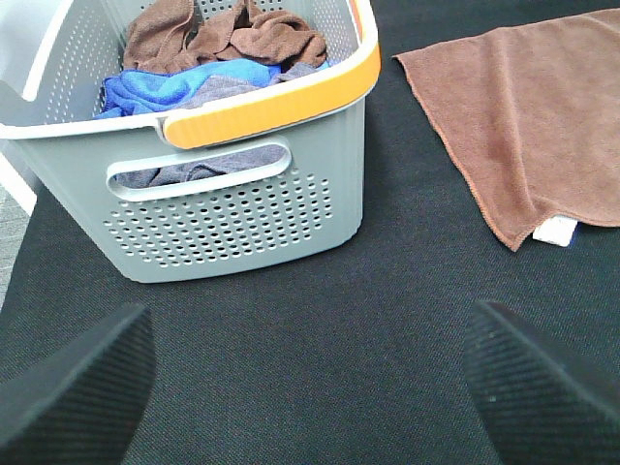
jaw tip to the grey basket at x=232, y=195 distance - 237 mm
